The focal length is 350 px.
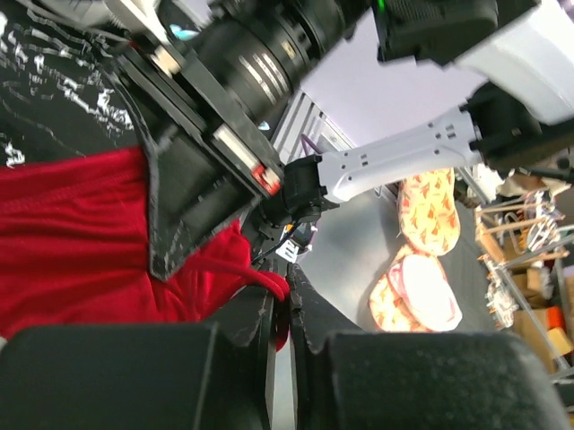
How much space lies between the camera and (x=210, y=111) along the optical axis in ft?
0.556

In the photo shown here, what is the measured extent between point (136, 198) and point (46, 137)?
1.029ft

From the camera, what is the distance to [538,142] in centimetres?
34.2

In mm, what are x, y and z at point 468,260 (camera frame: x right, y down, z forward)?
(1591, 370, 3067)

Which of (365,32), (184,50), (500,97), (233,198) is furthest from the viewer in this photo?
(365,32)

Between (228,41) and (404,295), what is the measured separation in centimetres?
69.4

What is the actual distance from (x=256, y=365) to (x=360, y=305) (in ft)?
2.253

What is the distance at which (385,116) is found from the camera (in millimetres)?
763

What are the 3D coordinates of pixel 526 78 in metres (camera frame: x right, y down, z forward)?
(0.180, -0.106, 0.261)

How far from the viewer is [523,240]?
3.441m

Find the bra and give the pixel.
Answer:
(81, 242)

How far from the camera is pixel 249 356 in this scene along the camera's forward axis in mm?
47

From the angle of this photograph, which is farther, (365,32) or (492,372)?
(365,32)

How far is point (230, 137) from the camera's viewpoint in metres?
0.177

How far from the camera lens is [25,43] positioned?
1.378ft

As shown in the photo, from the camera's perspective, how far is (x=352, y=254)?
0.728 metres

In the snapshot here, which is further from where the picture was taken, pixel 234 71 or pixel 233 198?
pixel 233 198

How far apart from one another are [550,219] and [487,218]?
529mm
